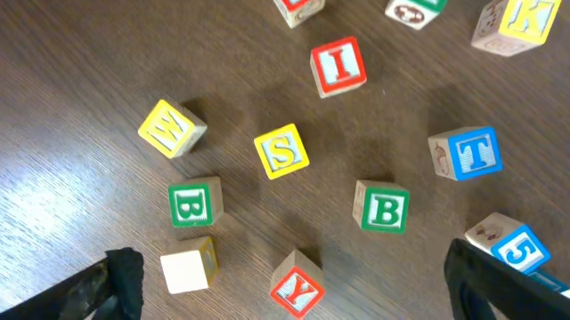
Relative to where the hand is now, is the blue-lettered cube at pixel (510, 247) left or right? right
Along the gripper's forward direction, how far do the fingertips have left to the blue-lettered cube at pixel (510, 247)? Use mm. 80
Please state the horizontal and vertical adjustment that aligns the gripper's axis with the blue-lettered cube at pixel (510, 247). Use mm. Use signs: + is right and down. [155, 68]
